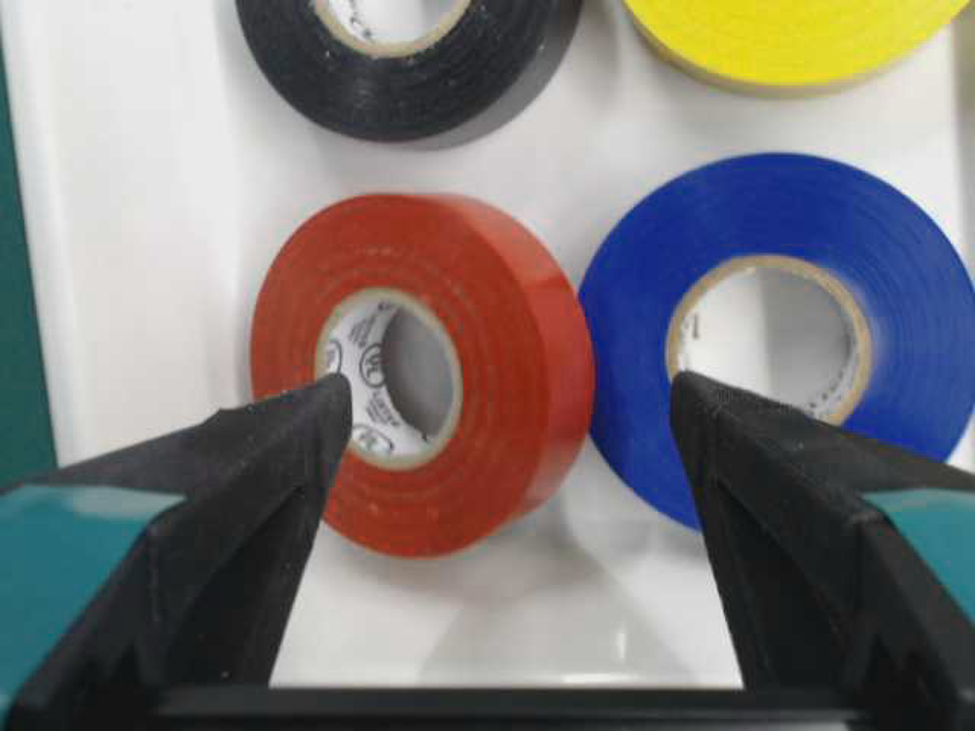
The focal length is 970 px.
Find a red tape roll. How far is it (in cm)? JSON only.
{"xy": [445, 258], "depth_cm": 18.1}
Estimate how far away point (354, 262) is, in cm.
19.2
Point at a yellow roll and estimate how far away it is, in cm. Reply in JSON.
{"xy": [767, 44], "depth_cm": 17.3}
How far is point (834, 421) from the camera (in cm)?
17.9
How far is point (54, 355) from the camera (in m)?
0.22
